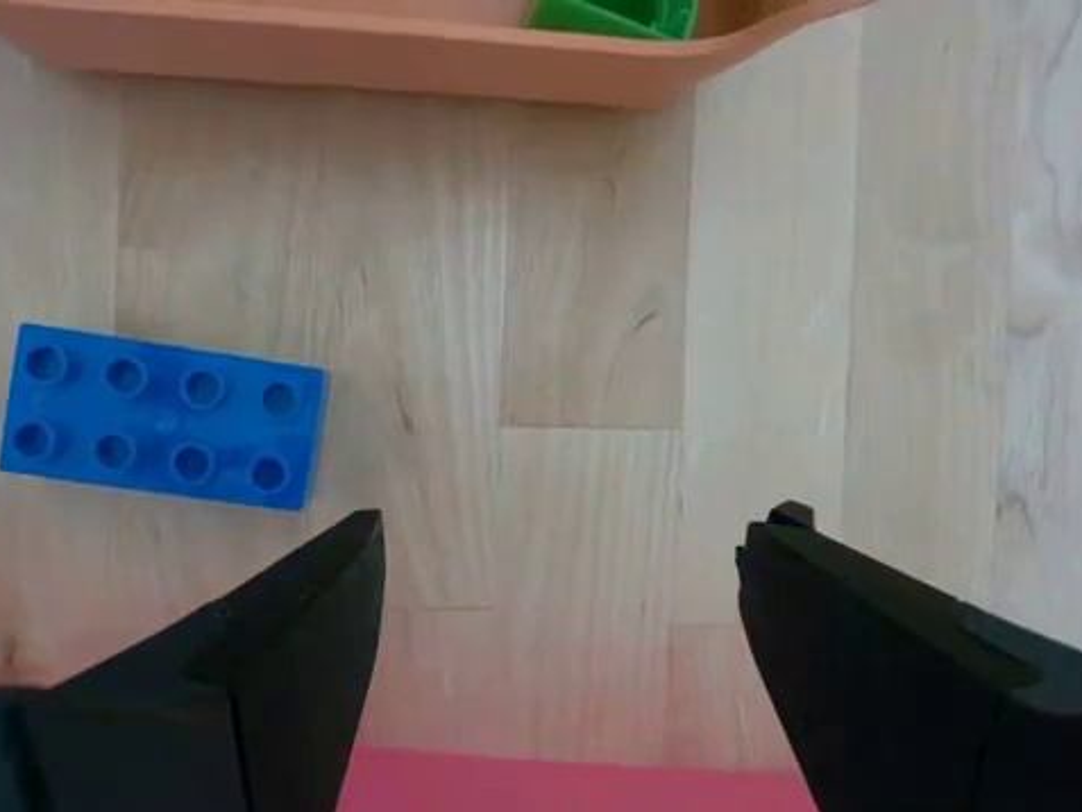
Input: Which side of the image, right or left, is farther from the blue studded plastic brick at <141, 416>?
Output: Right
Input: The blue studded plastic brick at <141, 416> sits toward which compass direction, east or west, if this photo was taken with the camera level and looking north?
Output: West
